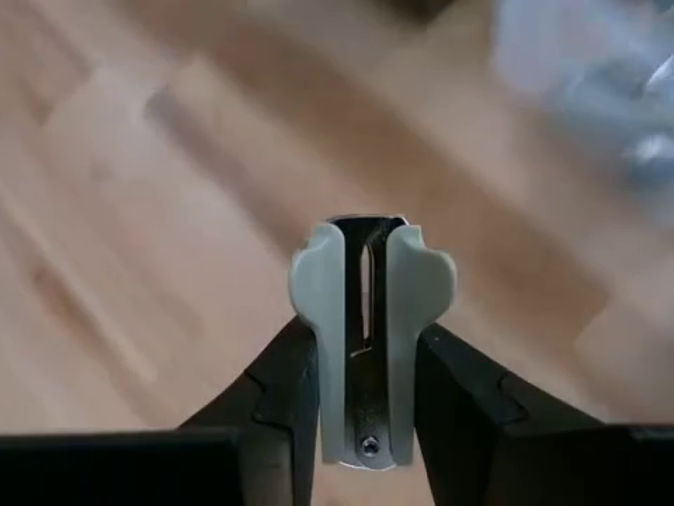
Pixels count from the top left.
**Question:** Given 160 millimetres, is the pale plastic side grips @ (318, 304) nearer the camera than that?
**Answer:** yes

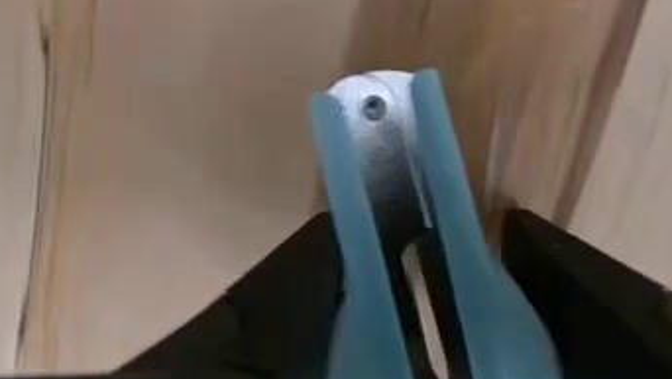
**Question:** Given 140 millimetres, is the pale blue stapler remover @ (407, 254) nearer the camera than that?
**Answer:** yes

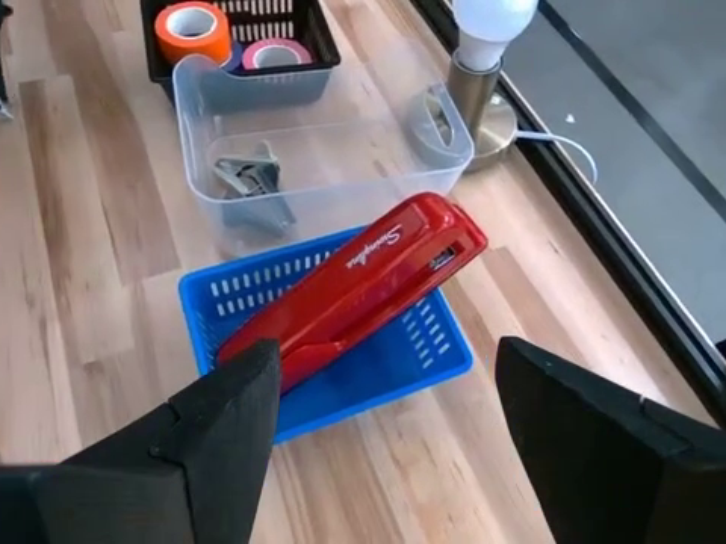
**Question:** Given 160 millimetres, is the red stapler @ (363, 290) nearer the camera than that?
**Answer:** no

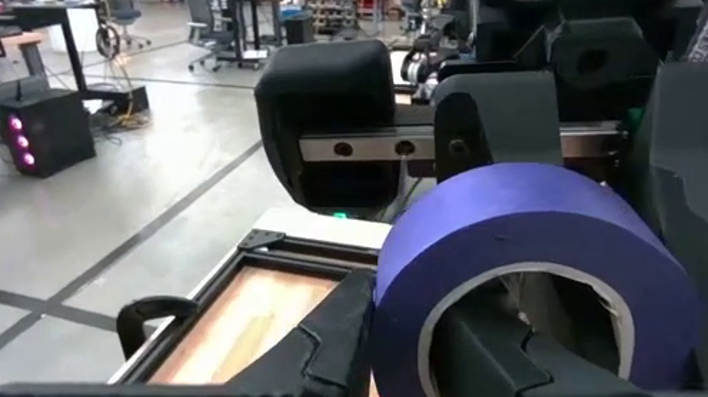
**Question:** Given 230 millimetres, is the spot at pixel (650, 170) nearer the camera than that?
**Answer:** yes

